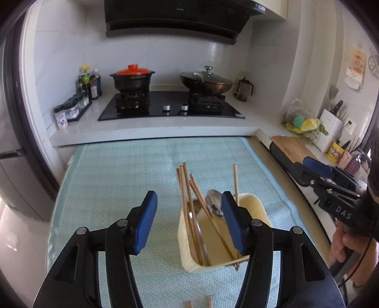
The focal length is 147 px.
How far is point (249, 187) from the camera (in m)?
0.456
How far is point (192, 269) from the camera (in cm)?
20.0
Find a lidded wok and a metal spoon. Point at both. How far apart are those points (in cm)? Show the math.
Lidded wok: at (206, 82), depth ≈ 65.2 cm
Metal spoon: at (214, 205), depth ≈ 26.0 cm
Gap across the image ≈ 46.0 cm
Depth gap = 65.2 - 26.0 = 39.2 cm
Straight-line distance = sqrt(gap across the image^2 + depth gap^2) = sqrt(46.0^2 + 39.2^2) = 60.4 cm
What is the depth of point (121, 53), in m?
0.734
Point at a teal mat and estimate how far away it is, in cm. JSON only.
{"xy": [123, 175], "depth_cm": 42.9}
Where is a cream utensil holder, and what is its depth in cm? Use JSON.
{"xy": [257, 208], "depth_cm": 26.1}
